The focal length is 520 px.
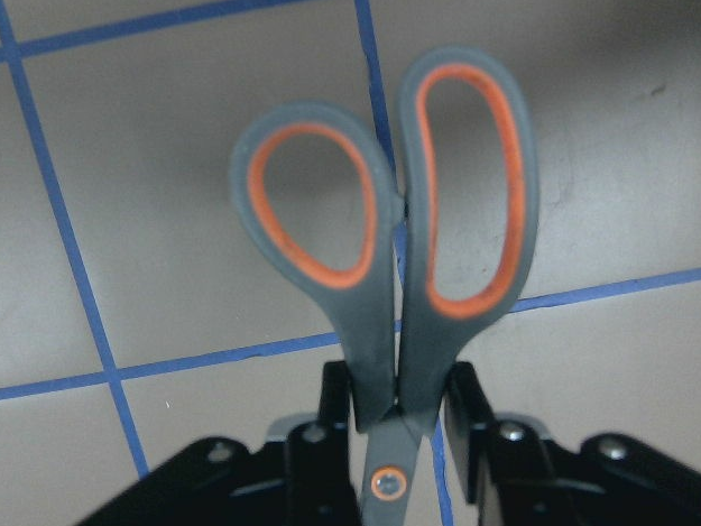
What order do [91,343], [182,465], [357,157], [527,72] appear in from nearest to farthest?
[182,465] < [357,157] < [527,72] < [91,343]

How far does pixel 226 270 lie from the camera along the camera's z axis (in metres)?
0.378

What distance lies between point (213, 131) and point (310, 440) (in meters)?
0.301

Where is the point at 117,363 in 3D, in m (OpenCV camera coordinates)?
(-0.174, 0.075, 0.389)

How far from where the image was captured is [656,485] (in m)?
0.094

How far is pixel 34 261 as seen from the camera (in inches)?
14.70

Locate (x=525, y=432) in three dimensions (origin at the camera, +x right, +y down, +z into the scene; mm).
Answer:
(37, 36, 109)

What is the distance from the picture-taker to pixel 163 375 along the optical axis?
0.388 meters

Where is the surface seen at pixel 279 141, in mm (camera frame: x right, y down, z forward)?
(-43, -73, 315)

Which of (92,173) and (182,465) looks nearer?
(182,465)

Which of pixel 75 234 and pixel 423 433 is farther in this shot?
pixel 75 234

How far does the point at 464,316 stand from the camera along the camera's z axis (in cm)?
14.0

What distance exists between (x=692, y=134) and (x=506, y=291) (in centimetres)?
30.2

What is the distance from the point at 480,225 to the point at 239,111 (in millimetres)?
190

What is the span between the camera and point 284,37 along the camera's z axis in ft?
1.172

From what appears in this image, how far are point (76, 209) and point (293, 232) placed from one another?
15.3 cm

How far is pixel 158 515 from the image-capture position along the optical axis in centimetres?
8.9

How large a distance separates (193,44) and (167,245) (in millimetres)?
140

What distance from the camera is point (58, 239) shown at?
37.5cm

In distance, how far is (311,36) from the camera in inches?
14.07

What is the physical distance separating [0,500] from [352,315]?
0.421 meters

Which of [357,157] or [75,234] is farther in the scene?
[75,234]

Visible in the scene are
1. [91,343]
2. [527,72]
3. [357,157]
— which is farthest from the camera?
[91,343]
